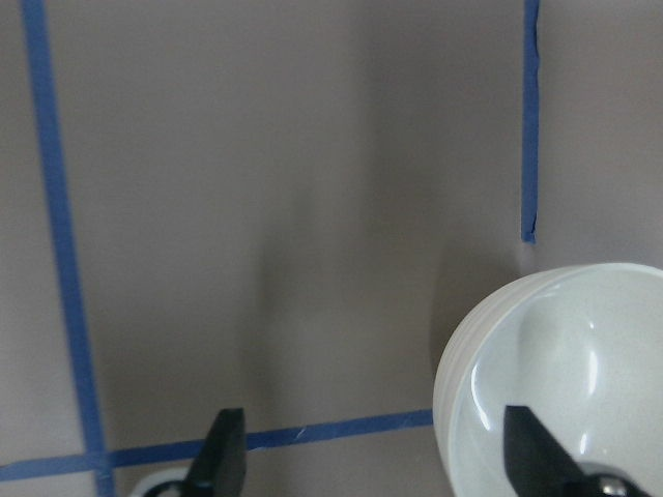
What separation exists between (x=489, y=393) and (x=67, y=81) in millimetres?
300

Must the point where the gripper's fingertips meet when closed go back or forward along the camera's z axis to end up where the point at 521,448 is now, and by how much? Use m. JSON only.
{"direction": "back", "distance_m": 0.028}

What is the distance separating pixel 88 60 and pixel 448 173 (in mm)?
212

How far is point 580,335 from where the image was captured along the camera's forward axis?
30.6 centimetres

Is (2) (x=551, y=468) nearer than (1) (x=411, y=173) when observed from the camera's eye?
Yes

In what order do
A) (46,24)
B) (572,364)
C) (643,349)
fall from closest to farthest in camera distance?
1. (46,24)
2. (643,349)
3. (572,364)

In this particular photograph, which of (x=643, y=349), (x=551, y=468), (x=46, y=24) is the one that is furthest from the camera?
(x=643, y=349)

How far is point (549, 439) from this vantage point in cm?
12.5

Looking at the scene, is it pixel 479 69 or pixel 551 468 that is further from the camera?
pixel 479 69

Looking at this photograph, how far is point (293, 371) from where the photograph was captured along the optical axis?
0.294m

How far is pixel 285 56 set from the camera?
0.887 feet

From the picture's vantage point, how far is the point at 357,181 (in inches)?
11.23

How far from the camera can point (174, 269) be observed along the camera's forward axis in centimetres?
27.6

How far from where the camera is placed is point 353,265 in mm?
291

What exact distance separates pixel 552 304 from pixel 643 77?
0.159 metres

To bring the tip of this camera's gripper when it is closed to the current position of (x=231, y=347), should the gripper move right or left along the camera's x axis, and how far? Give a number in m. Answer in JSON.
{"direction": "left", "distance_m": 0.074}

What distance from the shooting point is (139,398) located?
283 millimetres

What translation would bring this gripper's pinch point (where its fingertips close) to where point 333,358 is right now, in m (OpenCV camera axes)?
(-0.014, 0.010, 0.136)

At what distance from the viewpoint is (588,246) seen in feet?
1.035

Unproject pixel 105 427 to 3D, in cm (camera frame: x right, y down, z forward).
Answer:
(-13.6, 10.5, 28.1)

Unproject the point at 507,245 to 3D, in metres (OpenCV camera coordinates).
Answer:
(0.109, -0.001, 0.306)

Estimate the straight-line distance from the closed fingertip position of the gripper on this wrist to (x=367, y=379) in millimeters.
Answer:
144

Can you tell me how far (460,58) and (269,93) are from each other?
0.116 m

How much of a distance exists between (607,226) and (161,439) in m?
0.314

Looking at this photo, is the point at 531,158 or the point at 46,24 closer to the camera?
the point at 46,24

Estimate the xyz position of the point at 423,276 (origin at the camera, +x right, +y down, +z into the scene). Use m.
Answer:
(0.054, 0.018, 0.300)

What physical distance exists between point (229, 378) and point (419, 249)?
14.0 cm
